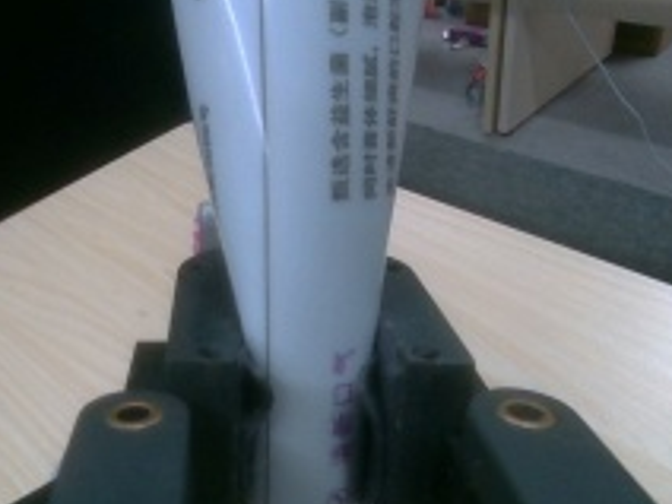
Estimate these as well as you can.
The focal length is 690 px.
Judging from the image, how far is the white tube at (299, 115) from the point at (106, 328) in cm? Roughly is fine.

Approximately 38 cm

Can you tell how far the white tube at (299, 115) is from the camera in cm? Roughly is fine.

Approximately 7 cm

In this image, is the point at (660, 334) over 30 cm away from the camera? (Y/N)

Y

